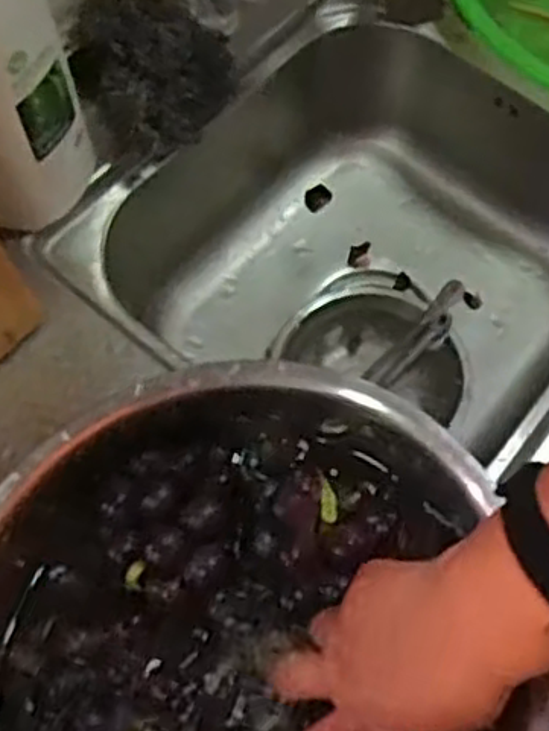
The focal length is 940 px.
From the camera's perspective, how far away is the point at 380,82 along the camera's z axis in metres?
0.812

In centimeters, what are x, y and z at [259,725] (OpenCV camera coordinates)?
(-0.4, 17.1, 49.3)

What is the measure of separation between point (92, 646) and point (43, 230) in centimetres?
29.2

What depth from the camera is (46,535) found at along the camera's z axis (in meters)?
0.540

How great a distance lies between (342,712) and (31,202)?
1.240 ft

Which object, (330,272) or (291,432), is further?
(330,272)

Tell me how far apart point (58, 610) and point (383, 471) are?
0.601 feet

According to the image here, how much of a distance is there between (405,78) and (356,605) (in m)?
0.509

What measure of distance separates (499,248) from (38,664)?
536 millimetres

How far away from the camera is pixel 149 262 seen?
926mm

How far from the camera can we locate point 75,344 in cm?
64.4

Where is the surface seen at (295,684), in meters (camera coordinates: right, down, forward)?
(0.013, 0.154, 0.496)

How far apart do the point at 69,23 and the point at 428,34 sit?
11.52 inches

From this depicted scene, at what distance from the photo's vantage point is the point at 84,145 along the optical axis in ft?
2.151

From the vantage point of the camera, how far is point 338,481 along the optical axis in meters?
0.544

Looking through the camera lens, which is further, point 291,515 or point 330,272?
point 330,272

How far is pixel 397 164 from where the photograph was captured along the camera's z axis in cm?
86.8

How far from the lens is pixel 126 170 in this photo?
2.369ft

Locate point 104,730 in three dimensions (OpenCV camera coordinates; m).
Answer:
(-0.078, 0.170, 0.495)

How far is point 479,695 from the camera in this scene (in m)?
0.413
